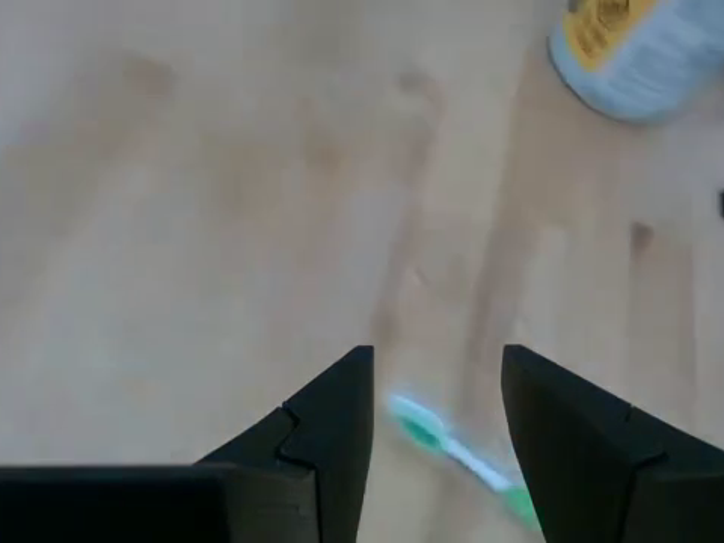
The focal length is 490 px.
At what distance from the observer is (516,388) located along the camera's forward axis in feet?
0.311

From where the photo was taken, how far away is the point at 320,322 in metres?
0.229

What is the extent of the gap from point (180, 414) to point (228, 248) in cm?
7.7

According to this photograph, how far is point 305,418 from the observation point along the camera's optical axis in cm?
7.1

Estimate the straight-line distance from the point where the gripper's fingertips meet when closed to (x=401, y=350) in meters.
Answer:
0.126

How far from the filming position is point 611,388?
0.252 meters

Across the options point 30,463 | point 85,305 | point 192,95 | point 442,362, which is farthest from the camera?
point 192,95

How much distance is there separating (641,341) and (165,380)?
0.249 m

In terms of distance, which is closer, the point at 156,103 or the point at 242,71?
the point at 156,103

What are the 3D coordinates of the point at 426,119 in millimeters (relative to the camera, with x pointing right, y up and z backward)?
(39, 92, -295)

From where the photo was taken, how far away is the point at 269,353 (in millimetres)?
218

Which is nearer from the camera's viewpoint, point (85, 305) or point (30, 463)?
point (30, 463)

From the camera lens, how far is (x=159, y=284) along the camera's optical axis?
0.720ft

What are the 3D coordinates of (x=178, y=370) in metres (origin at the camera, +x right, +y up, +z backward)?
(-0.076, -0.041, -0.207)

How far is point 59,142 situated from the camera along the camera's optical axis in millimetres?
235

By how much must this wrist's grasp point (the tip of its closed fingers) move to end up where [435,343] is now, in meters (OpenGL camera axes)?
(0.019, -0.015, -0.130)

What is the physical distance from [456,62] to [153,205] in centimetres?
21.3

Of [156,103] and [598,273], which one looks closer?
[156,103]

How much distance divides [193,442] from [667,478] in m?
0.183

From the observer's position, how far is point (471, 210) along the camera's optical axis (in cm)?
27.6

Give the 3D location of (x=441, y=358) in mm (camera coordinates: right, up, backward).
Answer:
(39, -42, -236)

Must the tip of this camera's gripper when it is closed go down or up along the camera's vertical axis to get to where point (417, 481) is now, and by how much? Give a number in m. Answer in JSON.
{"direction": "down", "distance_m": 0.072}

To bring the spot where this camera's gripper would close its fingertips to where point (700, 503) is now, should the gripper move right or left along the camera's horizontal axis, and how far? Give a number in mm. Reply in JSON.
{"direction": "right", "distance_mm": 17}

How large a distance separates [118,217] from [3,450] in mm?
101

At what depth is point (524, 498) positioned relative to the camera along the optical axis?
21.6 cm

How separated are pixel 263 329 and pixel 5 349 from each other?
9.8 centimetres

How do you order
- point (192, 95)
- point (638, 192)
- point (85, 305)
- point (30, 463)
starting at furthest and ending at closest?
1. point (638, 192)
2. point (192, 95)
3. point (85, 305)
4. point (30, 463)
